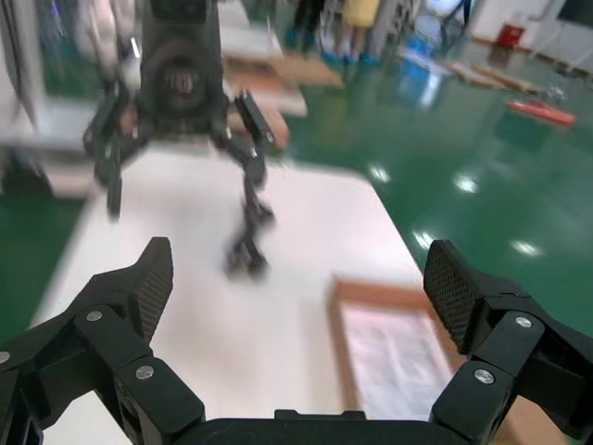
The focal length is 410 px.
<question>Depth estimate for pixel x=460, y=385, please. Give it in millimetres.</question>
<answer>80</answer>
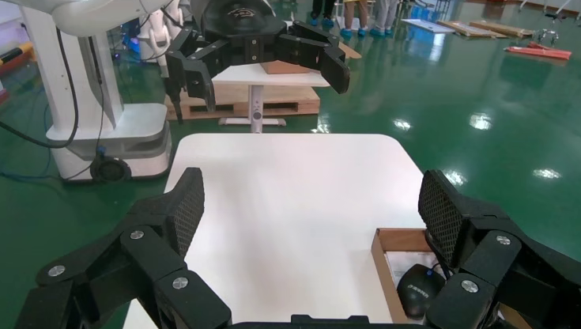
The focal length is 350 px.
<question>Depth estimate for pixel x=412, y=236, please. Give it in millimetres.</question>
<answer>578</answer>
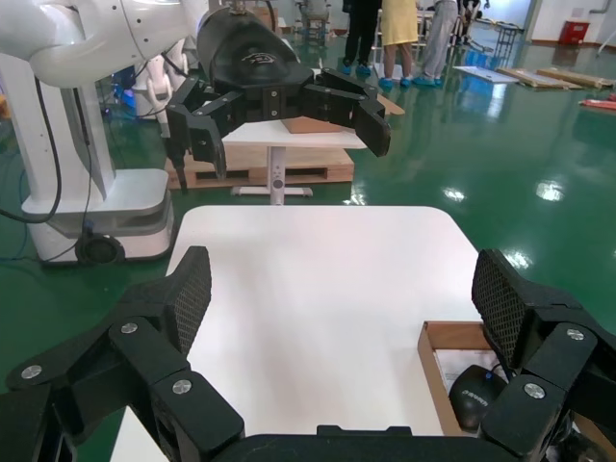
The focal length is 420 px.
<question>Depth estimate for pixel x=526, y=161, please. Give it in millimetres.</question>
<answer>2916</answer>
